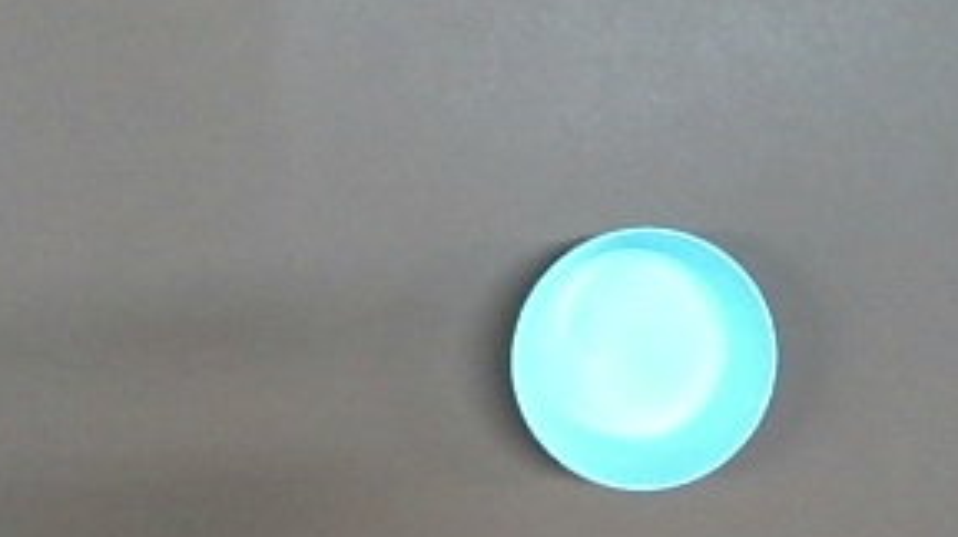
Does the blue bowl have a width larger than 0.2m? no
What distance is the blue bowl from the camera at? 0.61m
